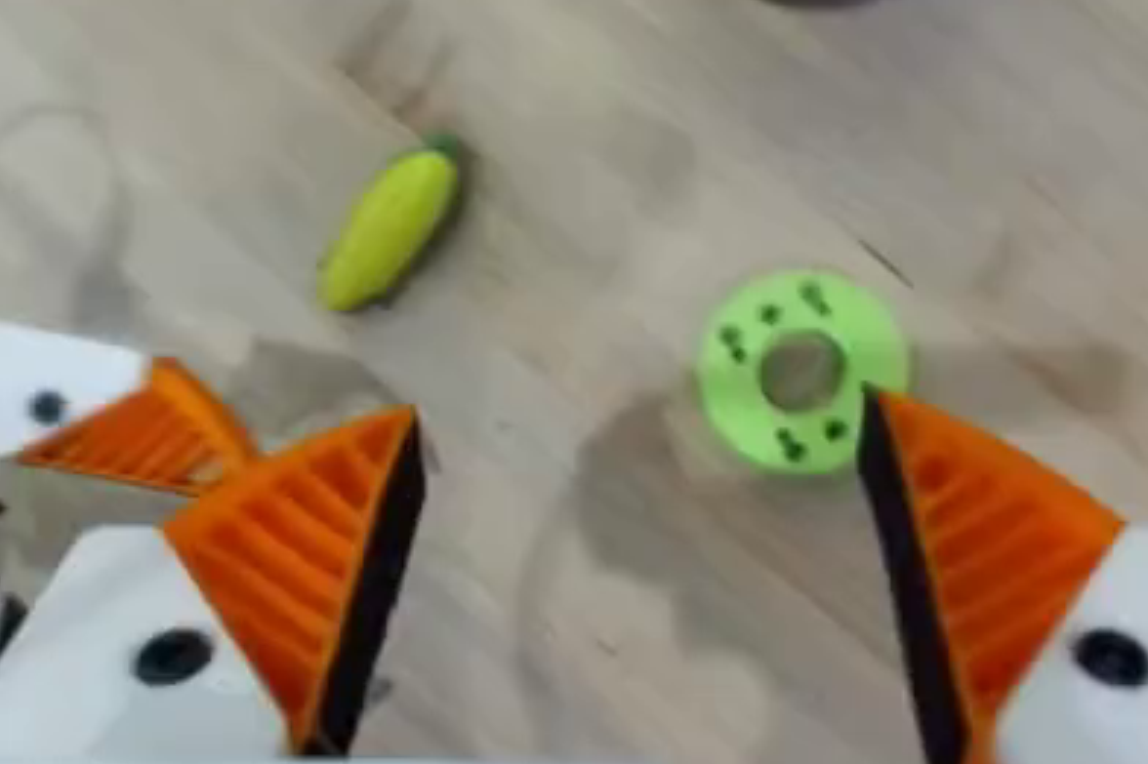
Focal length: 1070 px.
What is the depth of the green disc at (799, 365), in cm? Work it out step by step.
Actual size ≈ 8.7 cm
Edge pixels: (735, 449), (860, 287)
Size in pixels = √((860 − 735)² + (449 − 287)²) = 205 px
Distance from the camera = focal length × actual size ÷ size in pixels = 1070 × 8.7 ÷ 205 = 45.4 cm
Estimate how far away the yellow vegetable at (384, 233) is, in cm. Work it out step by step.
Actual size ≈ 9.2 cm
Edge pixels: (331, 309), (450, 142)
Size in pixels = √((450 − 331)² + (309 − 142)²) = 205 px
Distance from the camera = focal length × actual size ÷ size in pixels = 1070 × 9.2 ÷ 205 = 48.0 cm
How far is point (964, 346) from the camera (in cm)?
46.8
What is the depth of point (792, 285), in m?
0.458
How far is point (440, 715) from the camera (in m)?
0.492
